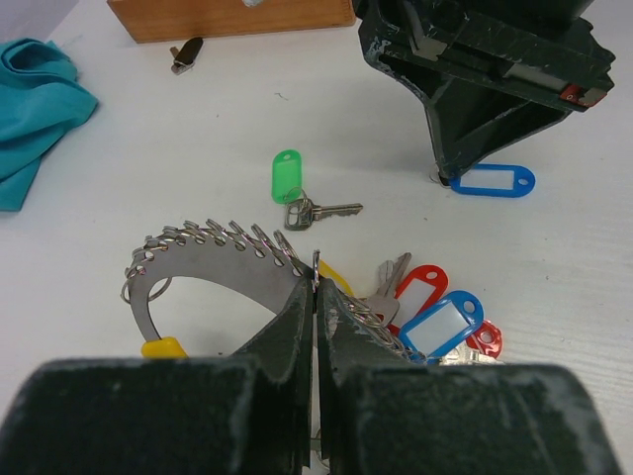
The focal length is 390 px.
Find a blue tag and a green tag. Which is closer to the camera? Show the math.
Blue tag: pixel (521, 180), depth ~ 22.7 cm
Green tag: pixel (287, 163), depth ~ 28.0 cm
Depths: 22.7 < 28.0
Closer to the camera: blue tag
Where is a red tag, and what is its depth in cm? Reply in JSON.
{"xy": [487, 340], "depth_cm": 18.6}
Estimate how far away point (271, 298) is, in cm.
15.5
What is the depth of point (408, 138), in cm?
26.6
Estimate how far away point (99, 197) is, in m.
0.319
